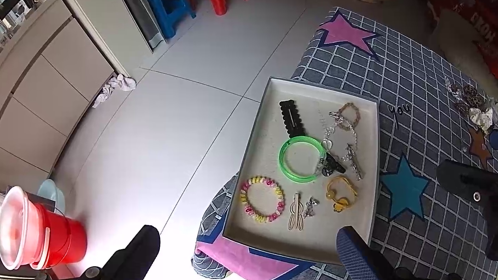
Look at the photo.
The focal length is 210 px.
Is the jewelry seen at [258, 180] too wide to fit between gripper fingers opened all the way to 3.2 cm? (yes/no)
=> yes
Down or up: in the picture, where is the jewelry compared with the white tray seen at [315, 242]?
=> up
